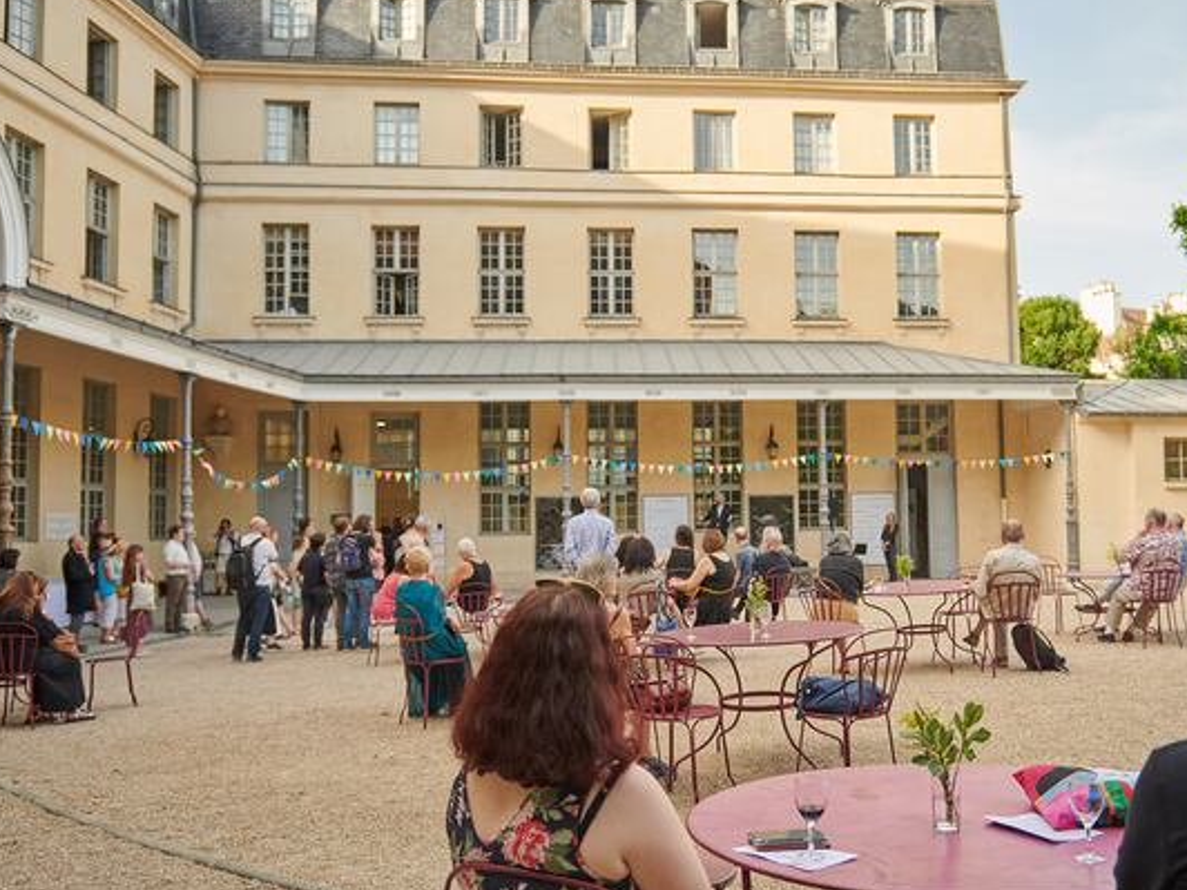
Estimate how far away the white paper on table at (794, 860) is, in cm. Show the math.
Edges: (733, 850), (857, 857)
Actual span ~ 27.9 cm
Span in pixels = sqrt((857 - 733)**2 + (857 - 850)**2) = 124 px
Focal length ~ 1120 px
Depth = focal length * actual span / span in pixels = 1120 * 27.9 / 124 = 252.0 cm
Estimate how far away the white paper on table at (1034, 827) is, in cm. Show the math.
Edges: (987, 818), (1094, 836)
Actual span ~ 26.2 cm
Span in pixels = sqrt((1094 - 987)**2 + (836 - 818)**2) = 109 px
Depth = focal length * actual span / span in pixels = 1120 * 26.2 / 109 = 269.2 cm
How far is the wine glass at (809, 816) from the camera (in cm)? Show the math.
Edges: (806, 771), (814, 851)
Actual span ~ 19.1 cm
Span in pixels = sqrt((814 - 806)**2 + (851 - 771)**2) = 80 px
Depth = focal length * actual span / span in pixels = 1120 * 19.1 / 80 = 267.4 cm
